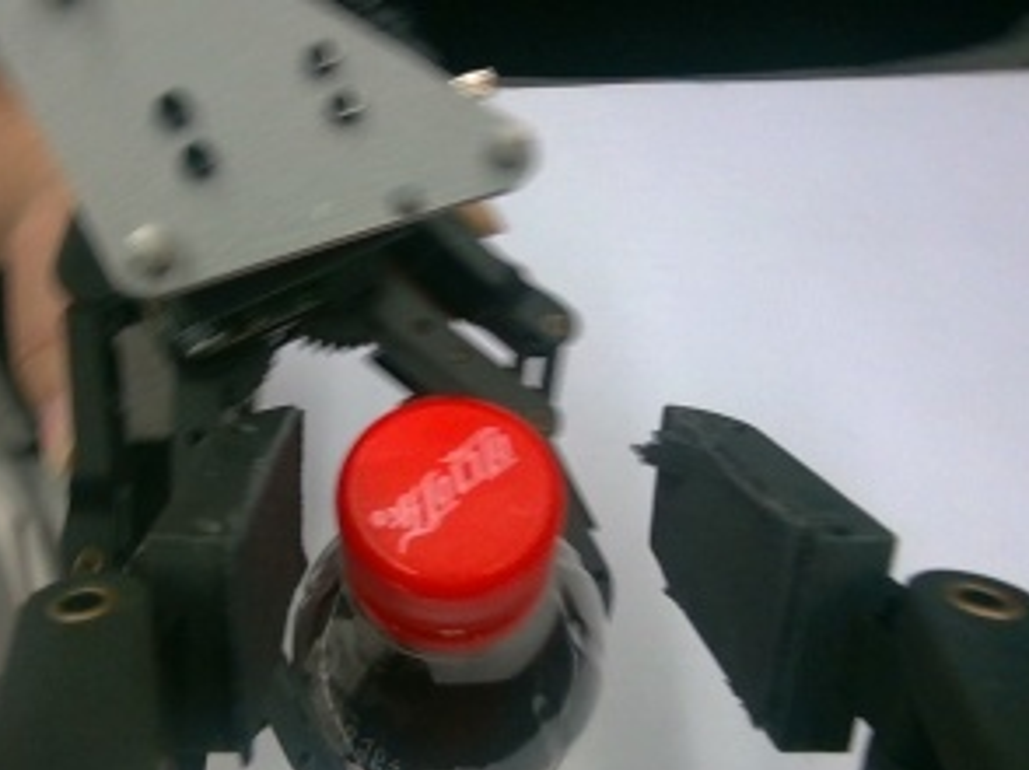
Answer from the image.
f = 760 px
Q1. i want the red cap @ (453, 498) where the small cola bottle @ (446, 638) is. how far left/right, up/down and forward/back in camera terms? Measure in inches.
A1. Left: 0.0 inches; down: 0.8 inches; forward: 0.2 inches

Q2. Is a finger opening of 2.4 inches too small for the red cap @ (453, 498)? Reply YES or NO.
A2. NO

